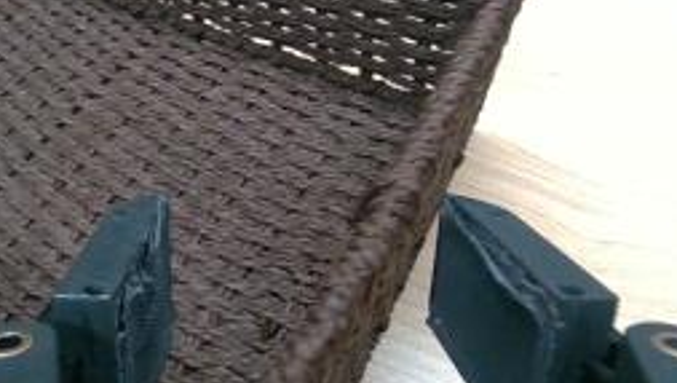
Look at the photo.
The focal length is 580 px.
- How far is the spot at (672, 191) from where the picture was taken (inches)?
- 11.2 inches
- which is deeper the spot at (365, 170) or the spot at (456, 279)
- The spot at (365, 170)
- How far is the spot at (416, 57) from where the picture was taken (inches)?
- 10.9 inches
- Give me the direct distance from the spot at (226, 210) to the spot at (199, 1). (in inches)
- 5.1 inches
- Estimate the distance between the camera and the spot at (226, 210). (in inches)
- 9.9 inches
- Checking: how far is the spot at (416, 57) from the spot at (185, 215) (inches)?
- 5.0 inches
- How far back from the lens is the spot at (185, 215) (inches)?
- 9.7 inches
